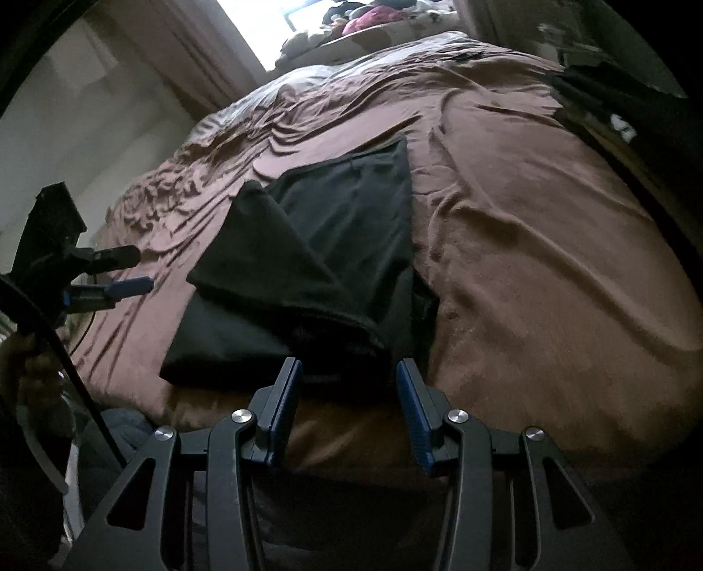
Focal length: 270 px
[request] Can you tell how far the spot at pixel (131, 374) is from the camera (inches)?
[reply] 10.6
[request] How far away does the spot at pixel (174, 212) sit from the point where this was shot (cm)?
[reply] 64.1
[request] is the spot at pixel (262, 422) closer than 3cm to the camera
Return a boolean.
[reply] false
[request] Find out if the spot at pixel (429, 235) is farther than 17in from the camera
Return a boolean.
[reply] false
